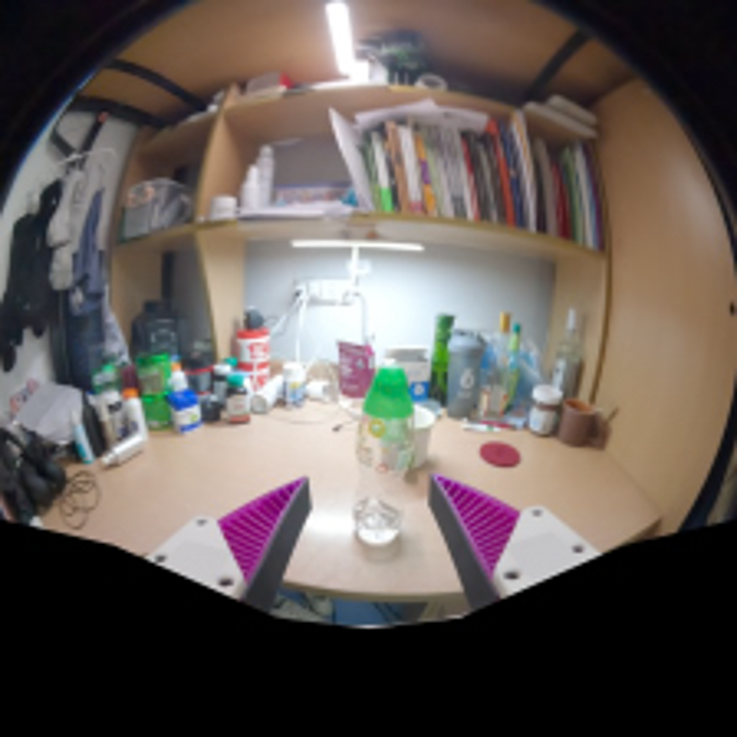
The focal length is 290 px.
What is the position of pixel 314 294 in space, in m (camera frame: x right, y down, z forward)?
(-0.177, -0.236, 0.905)

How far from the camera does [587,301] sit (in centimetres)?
58.3

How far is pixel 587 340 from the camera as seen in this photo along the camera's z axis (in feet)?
1.941

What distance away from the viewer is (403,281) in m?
0.894

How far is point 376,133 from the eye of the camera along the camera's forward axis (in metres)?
0.490

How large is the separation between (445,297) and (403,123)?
56.7 centimetres

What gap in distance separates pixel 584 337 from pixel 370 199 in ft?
2.104

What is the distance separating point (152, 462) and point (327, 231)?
625mm

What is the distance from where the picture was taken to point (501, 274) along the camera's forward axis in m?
0.860

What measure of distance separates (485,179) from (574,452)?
651mm

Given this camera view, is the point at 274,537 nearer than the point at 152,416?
Yes

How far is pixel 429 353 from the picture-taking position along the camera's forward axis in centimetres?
94.6

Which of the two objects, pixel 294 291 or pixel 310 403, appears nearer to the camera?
pixel 310 403

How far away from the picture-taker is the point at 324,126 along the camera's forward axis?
596mm

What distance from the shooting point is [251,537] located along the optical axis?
9.1 cm

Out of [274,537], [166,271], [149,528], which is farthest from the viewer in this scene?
[166,271]

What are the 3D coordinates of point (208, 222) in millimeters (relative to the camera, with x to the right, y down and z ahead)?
(-361, -328, 515)

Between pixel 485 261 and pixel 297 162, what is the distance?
0.701m

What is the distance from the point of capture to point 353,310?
92.9 centimetres

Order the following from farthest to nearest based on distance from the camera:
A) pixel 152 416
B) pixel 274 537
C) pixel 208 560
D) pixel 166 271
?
1. pixel 166 271
2. pixel 152 416
3. pixel 274 537
4. pixel 208 560

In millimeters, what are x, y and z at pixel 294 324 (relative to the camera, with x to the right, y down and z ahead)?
(-249, -144, 940)

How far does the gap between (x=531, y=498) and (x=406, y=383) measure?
32.9cm

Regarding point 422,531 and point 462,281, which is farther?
point 462,281
